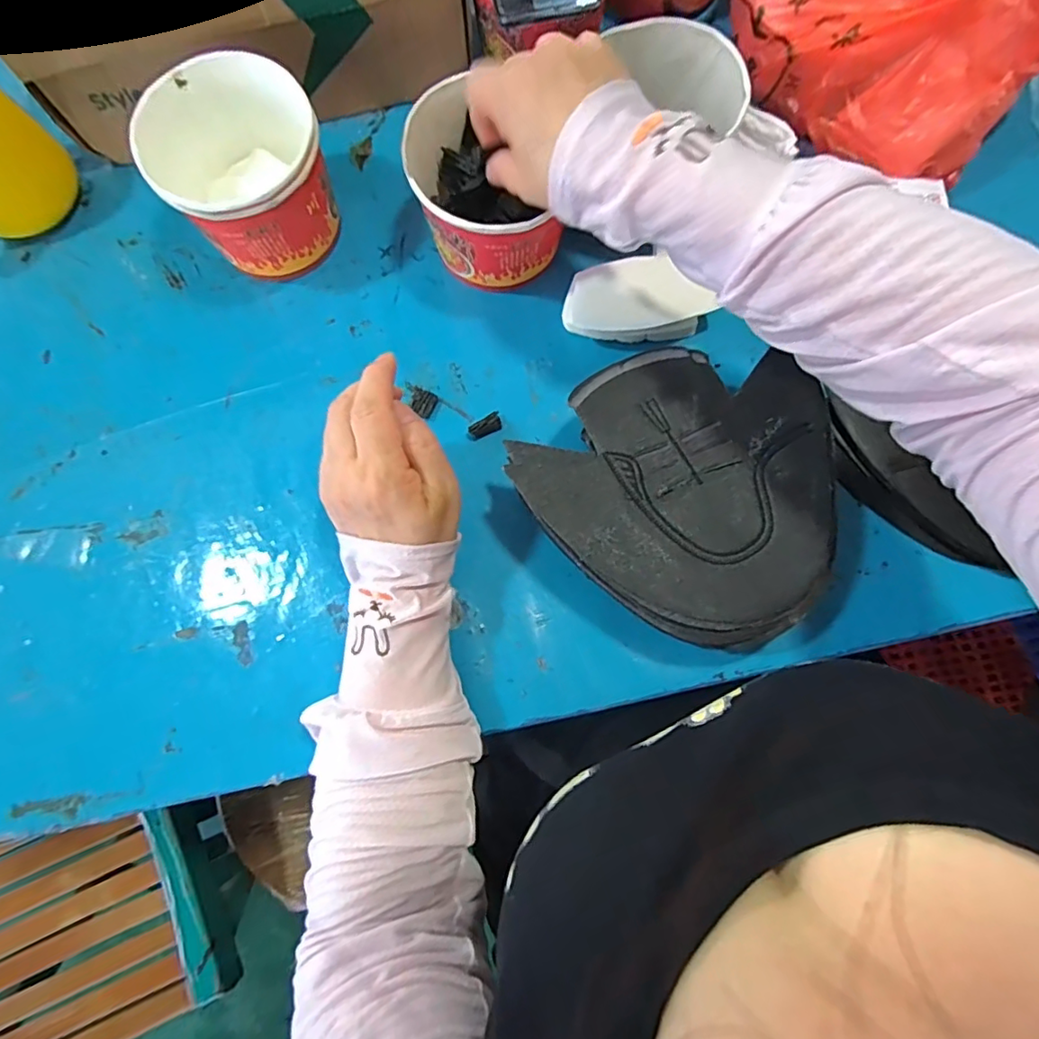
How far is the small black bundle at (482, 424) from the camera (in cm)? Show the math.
Opposite edges: (468, 435), (501, 419)
Physical span ≈ 2.7 cm
Span in pixels = sqrt((501 - 468)^2 + (435 - 419)^2) = 37 px
Focal length ≈ 550 px
Distance = focal length * physical span / span in pixels = 550 * 2.7 / 37 = 40.1 cm
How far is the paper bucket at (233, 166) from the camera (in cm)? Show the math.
Opposite edges: (244, 51), (246, 273)
Physical span ≈ 16.1 cm
Span in pixels = sqrt((246 - 244)^2 + (273 - 51)^2) = 222 px
Distance = focal length * physical span / span in pixels = 550 * 16.1 / 222 = 39.9 cm
